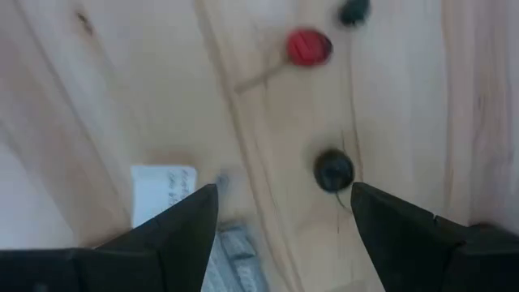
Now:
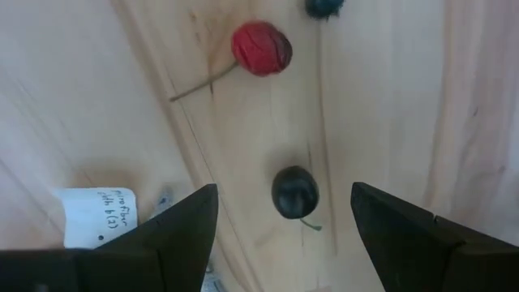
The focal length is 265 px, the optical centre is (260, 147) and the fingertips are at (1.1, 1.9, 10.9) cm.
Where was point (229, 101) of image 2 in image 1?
[279, 94]
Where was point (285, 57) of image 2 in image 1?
[327, 52]
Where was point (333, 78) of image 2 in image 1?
[362, 74]
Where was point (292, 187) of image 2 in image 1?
[333, 164]
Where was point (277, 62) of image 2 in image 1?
[322, 54]
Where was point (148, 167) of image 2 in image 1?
[209, 151]
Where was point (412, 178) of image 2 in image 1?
[431, 164]
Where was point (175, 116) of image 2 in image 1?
[235, 106]
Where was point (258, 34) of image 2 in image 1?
[309, 35]
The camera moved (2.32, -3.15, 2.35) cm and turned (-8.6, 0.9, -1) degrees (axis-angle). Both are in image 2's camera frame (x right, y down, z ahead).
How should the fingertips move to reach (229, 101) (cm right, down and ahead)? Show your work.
Same point in image 1: (279, 94)
Lens distortion: small
With the camera's turn undone = (279, 94) rotated by (8.6, -0.9, 1) degrees = (277, 51)
Shift in y = 51 − 101 = -50 px
Pixels from centre = 51 − 147 = -96 px
Depth = (focal length × move down − pixels from centre × move ahead) ÷ shift = (265 × (-3.15) − (-96) × 2.35) ÷ (-50) = (-834.75 − (-225.6)) ÷ (-50) = -609.15 ÷ (-50) = 12.2 cm
Right of the camera = (x − centre x) × depth ÷ focal length = (229 − 260) × 12.2 ÷ 265 = -1.4 cm
Down from the camera = (y − centre y) × depth ÷ focal length = (101 − 147) × 12.2 ÷ 265 = -2.1 cm
From the fingertips = (right, down, depth) − fingertips = (-1.4, -2.1, 12.2) − (1.1, 1.9, 10.9) = (-2.5, -4.0, 1.3) cm
Between the fingers? no
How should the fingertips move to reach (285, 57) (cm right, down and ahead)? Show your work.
Same point in image 1: (327, 52)
Lens distortion: small
With the camera's turn undone = (327, 52) rotated by (8.6, -0.9, 1) degrees = (329, 6)
Shift in y = 6 − 57 = -51 px
Pixels from centre = 6 − 147 = -141 px
Depth = (focal length × move down − pixels from centre × move ahead) ÷ shift = (265 × (-3.15) − (-141) × 2.35) ÷ (-51) = (-834.75 − (-331.35)) ÷ (-51) = -503.4 ÷ (-51) = 9.9 cm
Right of the camera = (x − centre x) × depth ÷ focal length = (285 − 260) × 9.9 ÷ 265 = 0.9 cm
Down from the camera = (y − centre y) × depth ÷ focal length = (57 − 147) × 9.9 ÷ 265 = -3.4 cm
From the fingertips = (right, down, depth) − fingertips = (0.9, -3.4, 9.9) − (1.1, 1.9, 10.9) = (-0.2, -5.3, -1.0) cm
Between the fingers? no
